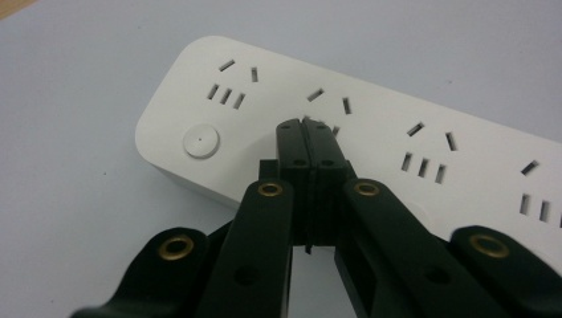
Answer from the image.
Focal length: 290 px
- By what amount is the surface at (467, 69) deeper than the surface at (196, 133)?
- 39 mm
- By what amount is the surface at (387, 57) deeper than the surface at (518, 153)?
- 54 mm
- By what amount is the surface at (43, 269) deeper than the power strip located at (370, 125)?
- 21 mm
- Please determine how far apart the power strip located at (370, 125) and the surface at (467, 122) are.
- 38 mm
